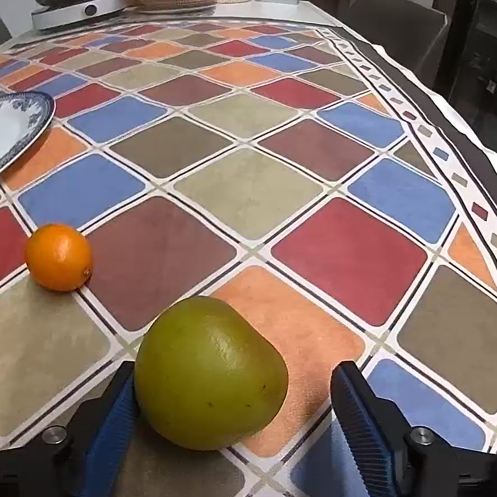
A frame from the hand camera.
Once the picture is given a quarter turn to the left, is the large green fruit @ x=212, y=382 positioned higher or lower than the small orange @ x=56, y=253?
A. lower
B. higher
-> B.
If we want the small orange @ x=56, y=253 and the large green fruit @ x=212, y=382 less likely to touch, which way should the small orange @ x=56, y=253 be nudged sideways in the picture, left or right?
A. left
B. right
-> A.
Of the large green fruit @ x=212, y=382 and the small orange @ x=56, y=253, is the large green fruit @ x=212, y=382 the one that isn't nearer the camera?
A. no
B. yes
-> A.
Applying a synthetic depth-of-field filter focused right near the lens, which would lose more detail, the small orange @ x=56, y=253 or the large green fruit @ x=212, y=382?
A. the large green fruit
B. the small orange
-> B.
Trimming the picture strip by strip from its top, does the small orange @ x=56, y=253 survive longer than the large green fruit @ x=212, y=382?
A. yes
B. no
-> B.
